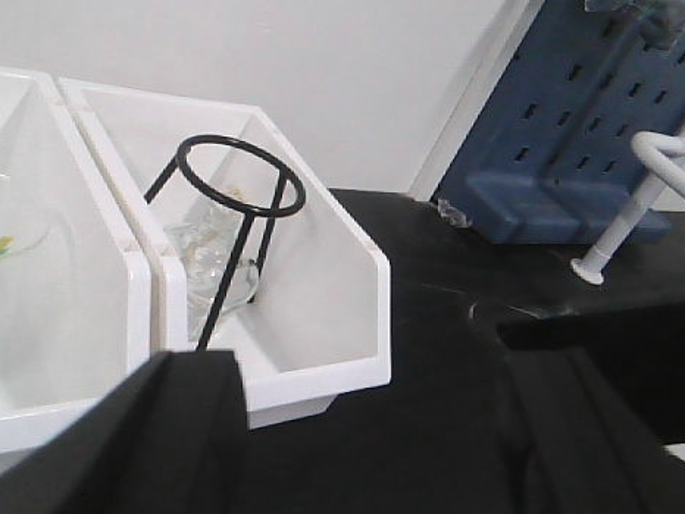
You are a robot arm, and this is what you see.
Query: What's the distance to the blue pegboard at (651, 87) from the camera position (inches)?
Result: 35.2 inches
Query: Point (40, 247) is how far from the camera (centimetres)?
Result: 39.0 centimetres
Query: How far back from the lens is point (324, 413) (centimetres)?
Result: 49.1 centimetres
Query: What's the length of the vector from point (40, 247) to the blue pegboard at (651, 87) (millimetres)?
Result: 774 millimetres
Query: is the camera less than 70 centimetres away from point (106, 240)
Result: yep
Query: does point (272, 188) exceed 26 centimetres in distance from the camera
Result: yep
